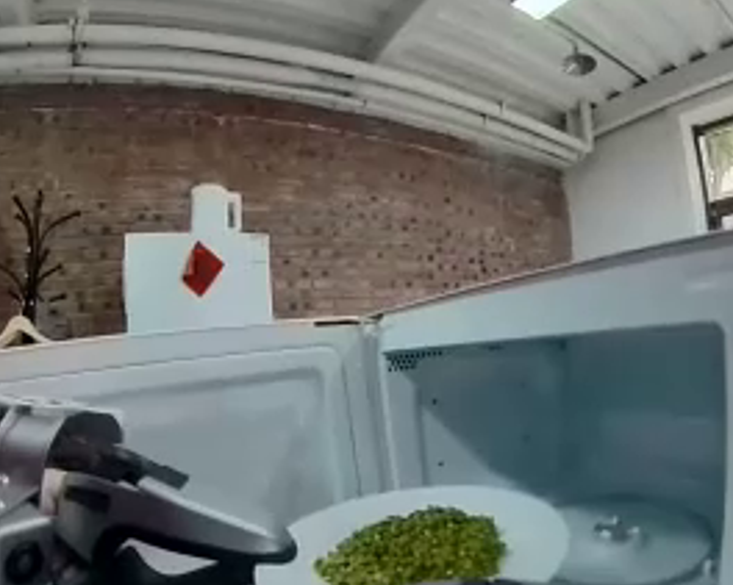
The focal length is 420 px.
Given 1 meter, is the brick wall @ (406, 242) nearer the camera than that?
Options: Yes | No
No
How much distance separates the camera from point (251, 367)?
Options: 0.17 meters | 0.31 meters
0.31 meters
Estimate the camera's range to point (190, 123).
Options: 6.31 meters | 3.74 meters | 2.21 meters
2.21 meters
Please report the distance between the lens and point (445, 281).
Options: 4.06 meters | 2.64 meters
2.64 meters
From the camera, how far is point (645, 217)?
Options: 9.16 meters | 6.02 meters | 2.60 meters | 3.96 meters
2.60 meters
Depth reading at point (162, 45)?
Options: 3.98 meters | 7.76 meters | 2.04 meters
2.04 meters
